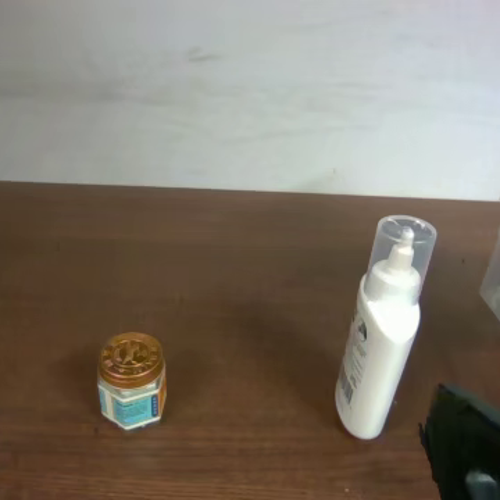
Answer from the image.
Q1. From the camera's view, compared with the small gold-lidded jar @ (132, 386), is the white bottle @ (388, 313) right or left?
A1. right

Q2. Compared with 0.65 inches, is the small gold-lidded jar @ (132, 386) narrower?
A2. nope

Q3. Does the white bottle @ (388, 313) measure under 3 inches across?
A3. yep

